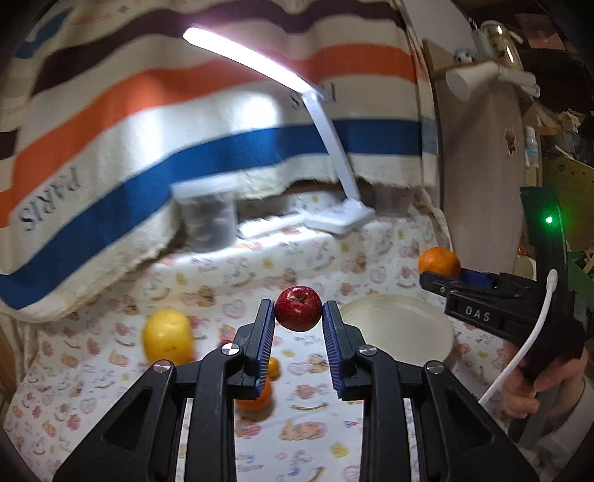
Operator: Estimate the camera's range to the large yellow fruit at column 168, row 336. Tell me briefly.
Robot: Somewhere near 241 mm.
Operator: What depth does the camera see the empty cream plate at column 397, row 330 at? Tell me briefly.
Robot: Estimated at 316 mm.
Operator: I want to know how far the worktop at column 308, row 252 is from the small red apple at column 298, row 309. Tell me briefly.
Robot: It's about 247 mm.
Operator: What's the 3D distance the white desk lamp at column 334, row 159 to the large yellow fruit at column 168, row 336? Tell me briefly.
Robot: Close to 372 mm.
Operator: How far away does the worktop at column 308, row 252 sit from the point where this was shot? Tell me briefly.
Robot: It's 357 mm away.
Operator: Ranking the surface at column 351, row 398 and the white desk lamp at column 334, row 159 by distance from the camera, which comes out farther? Tell me briefly.
Robot: The white desk lamp at column 334, row 159, by depth.
Operator: Tell me the distance between the camera and the small red apple at column 298, row 309. Tell me briefly.
Robot: 113 mm or so.
